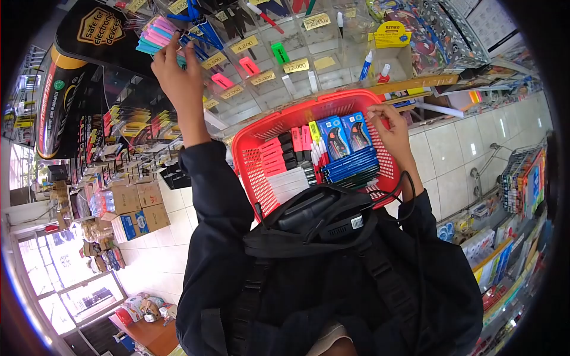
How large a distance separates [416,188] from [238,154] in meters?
0.433

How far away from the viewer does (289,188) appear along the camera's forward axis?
0.572 meters

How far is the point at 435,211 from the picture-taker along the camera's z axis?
104.0cm

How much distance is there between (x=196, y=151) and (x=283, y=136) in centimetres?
28.7

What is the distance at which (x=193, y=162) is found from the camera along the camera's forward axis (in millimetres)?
296

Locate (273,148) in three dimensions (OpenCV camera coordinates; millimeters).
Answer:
(-15, -89, 537)

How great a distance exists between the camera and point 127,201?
1280mm

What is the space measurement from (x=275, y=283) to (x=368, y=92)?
0.439m

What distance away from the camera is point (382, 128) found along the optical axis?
32.0cm

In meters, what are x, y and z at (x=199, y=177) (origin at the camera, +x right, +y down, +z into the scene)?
(-0.142, -0.002, 0.306)

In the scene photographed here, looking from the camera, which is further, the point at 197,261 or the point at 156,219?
the point at 156,219

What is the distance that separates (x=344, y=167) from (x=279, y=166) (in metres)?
0.190

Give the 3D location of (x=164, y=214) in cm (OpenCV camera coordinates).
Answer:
(-128.0, 40.1, 173.1)

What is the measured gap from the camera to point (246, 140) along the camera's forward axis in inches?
19.20

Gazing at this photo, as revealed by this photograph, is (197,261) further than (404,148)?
No

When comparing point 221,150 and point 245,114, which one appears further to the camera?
point 245,114

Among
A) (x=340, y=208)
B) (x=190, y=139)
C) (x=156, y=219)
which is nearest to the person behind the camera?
(x=340, y=208)

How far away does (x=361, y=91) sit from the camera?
0.371m

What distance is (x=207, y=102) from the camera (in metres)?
0.370

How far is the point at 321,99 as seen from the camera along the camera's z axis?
15.33 inches

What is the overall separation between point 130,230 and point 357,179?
1.847 meters

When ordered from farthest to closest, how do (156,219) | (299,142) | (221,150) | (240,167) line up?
(156,219)
(299,142)
(240,167)
(221,150)

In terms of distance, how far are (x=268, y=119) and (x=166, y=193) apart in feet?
6.001
